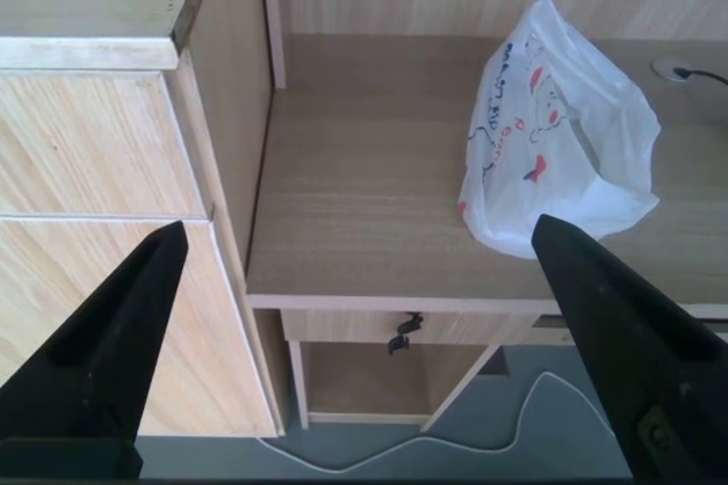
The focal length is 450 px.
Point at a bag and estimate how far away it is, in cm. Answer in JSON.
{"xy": [565, 128], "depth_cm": 38.6}
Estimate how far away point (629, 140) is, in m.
0.51
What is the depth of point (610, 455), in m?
1.05
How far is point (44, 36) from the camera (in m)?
0.23
